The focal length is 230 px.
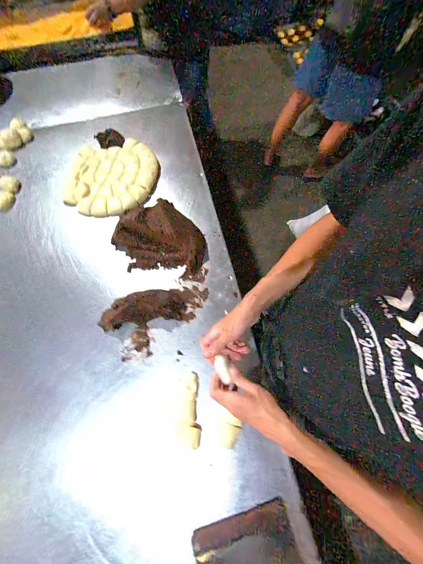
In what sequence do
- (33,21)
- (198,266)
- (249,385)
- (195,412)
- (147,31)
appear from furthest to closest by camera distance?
1. (33,21)
2. (147,31)
3. (198,266)
4. (195,412)
5. (249,385)

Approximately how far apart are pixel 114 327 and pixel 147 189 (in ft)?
1.496

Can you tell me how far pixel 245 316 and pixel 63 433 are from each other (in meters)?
0.543

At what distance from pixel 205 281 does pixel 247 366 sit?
297 millimetres

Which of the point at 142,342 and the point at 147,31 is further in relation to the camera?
the point at 147,31

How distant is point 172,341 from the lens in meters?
0.613

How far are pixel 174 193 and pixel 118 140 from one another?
30.4 cm

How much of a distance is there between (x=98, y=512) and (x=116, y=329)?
38.7 cm

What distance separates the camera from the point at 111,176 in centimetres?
79.3

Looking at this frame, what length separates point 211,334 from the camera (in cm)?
48.8

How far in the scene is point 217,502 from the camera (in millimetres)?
482

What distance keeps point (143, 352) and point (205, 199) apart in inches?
20.98

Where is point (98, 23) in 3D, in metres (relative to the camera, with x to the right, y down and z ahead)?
(-0.540, -1.231, 1.097)

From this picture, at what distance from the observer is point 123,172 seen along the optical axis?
2.607ft

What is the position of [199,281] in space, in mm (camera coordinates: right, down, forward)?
(-34, -1, 674)

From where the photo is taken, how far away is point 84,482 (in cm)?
51.5

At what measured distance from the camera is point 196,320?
630 mm

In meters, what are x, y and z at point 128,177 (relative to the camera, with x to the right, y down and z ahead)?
(-0.284, -0.356, 0.782)

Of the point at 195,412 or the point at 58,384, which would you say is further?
the point at 58,384

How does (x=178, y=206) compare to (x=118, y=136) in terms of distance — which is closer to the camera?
(x=178, y=206)

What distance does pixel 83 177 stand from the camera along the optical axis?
784 mm

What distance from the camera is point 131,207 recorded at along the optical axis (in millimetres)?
750

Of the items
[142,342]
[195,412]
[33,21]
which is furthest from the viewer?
[33,21]
